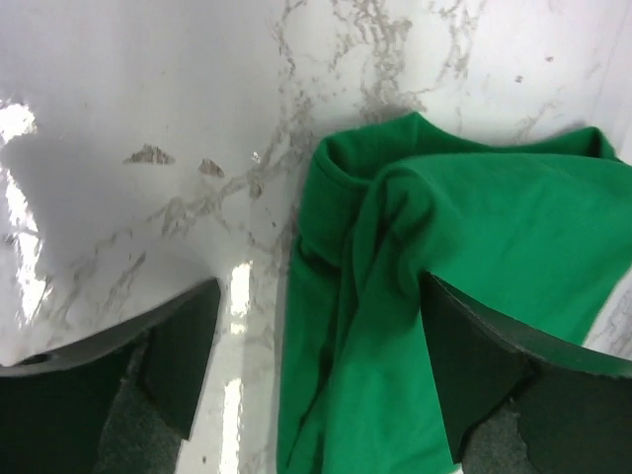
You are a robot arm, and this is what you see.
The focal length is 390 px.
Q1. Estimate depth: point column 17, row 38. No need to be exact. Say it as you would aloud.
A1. ten centimetres

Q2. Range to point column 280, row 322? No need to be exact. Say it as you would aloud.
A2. seventeen centimetres

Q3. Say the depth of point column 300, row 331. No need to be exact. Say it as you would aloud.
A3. seventeen centimetres

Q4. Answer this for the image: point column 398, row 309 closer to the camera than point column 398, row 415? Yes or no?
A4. yes

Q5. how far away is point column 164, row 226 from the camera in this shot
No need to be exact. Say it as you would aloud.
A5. fourteen centimetres

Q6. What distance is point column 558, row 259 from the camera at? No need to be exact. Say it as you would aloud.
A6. twenty-one centimetres

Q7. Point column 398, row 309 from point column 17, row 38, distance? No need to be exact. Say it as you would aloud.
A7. fifteen centimetres

